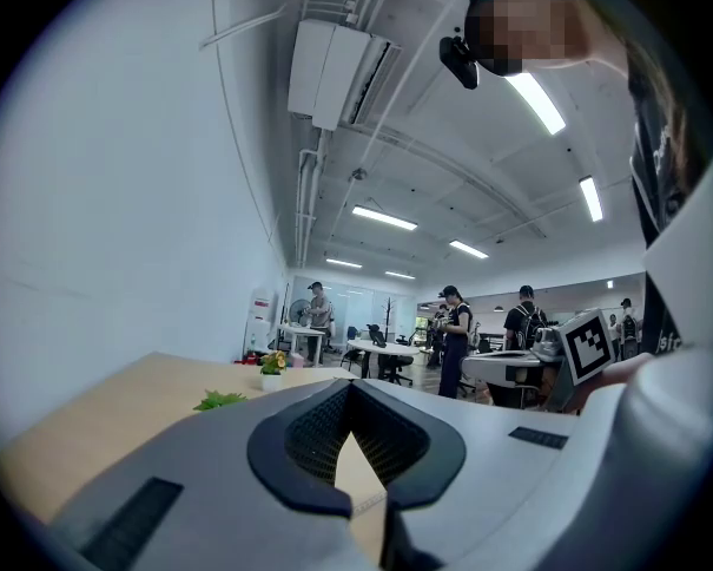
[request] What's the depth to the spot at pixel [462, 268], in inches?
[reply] Its depth is about 215.3 in.
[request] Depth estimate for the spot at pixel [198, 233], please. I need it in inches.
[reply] Close to 35.2 in.
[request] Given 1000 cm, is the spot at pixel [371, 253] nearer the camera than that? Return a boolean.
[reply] true
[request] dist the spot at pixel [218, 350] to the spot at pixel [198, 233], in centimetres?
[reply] Roughly 113.0 cm.
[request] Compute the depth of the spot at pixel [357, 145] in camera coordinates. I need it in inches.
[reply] Depth: 100.6 in.
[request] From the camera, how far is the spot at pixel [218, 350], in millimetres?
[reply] The camera is 1380 mm from the spot at pixel [218, 350].
